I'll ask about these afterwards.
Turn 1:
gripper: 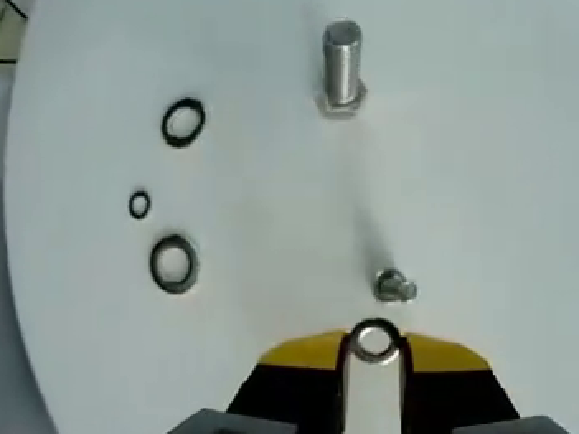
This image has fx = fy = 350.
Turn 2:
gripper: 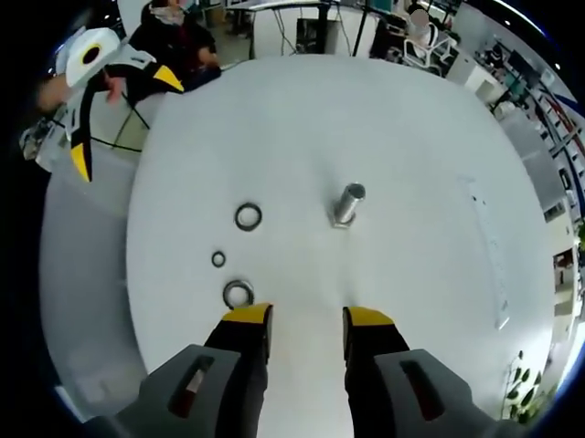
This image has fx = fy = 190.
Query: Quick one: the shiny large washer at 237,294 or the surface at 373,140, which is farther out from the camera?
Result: the surface at 373,140
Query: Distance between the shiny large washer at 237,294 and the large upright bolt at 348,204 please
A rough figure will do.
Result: roughly 0.14 m
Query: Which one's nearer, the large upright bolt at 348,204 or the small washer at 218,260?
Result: the large upright bolt
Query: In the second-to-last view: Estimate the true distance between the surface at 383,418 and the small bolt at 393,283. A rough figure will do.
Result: roughly 0.08 m
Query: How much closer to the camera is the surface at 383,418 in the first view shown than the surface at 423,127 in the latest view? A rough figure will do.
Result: 0.11 m
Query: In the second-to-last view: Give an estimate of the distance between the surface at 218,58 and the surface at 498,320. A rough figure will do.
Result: roughly 0.25 m
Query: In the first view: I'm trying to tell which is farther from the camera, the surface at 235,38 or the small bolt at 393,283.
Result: the surface at 235,38
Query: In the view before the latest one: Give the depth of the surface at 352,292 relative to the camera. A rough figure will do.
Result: roughly 0.19 m
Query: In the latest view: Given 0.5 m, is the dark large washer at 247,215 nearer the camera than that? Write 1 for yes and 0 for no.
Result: 1
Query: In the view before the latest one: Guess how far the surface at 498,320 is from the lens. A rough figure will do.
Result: roughly 0.18 m
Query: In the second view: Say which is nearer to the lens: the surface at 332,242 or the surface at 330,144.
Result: the surface at 332,242
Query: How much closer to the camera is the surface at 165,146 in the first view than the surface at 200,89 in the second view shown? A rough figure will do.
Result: 0.09 m
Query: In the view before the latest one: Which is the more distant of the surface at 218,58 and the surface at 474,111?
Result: the surface at 218,58
